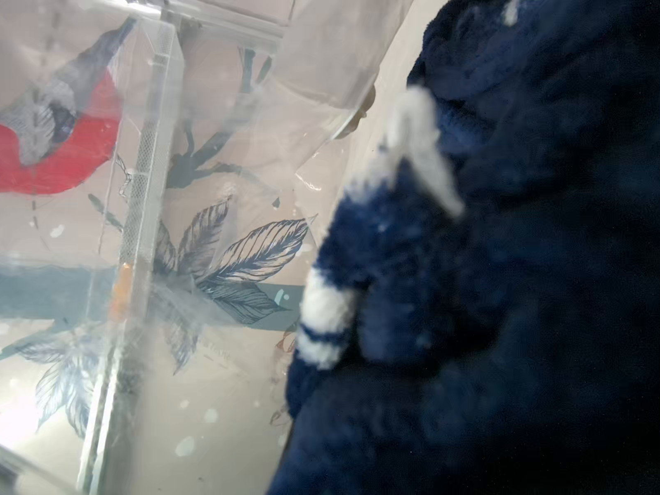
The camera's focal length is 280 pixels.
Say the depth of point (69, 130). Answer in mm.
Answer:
464mm
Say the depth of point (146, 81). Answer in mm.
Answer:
499mm
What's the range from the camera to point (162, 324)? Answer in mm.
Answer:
491mm
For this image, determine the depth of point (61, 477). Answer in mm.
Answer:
436mm
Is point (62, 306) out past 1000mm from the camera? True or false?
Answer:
false
